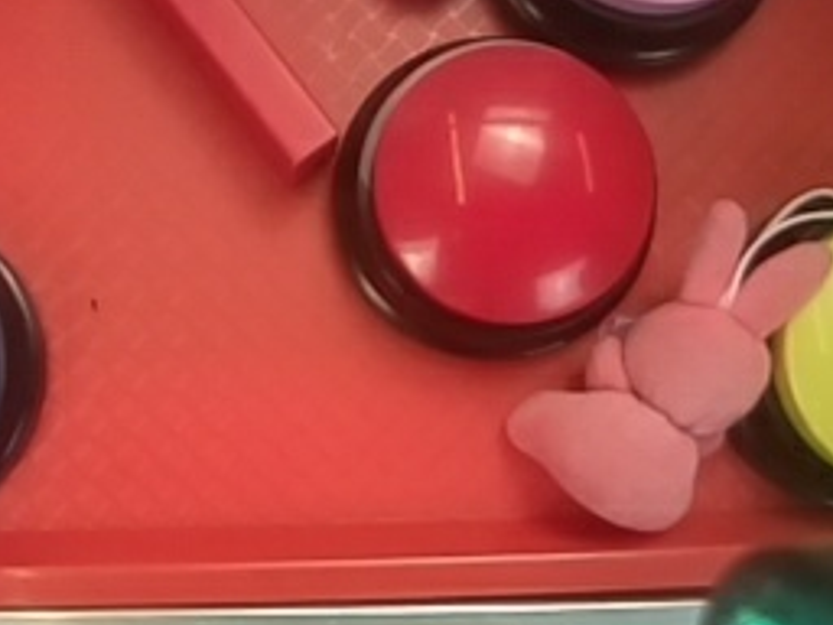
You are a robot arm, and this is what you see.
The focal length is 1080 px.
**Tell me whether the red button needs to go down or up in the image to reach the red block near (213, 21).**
up

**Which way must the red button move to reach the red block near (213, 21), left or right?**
left

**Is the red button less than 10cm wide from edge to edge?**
yes

